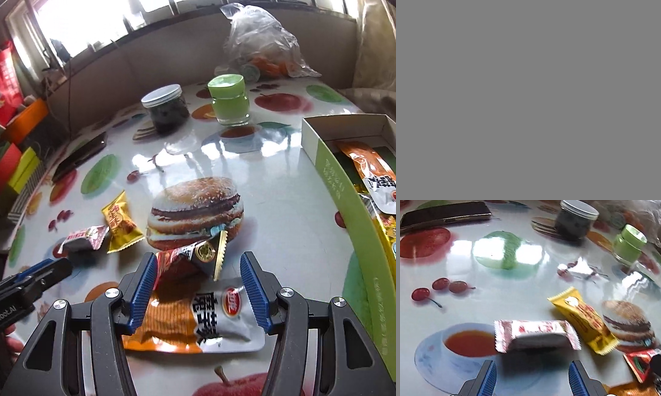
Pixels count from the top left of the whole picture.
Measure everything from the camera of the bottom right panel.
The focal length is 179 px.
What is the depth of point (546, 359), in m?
0.154
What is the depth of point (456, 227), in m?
0.234
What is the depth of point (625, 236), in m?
0.261
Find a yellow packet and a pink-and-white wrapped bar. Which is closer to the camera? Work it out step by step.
Yellow packet: at (582, 320), depth ≈ 16.7 cm
Pink-and-white wrapped bar: at (536, 334), depth ≈ 14.4 cm
Depths: 14.4 < 16.7
Closer: pink-and-white wrapped bar
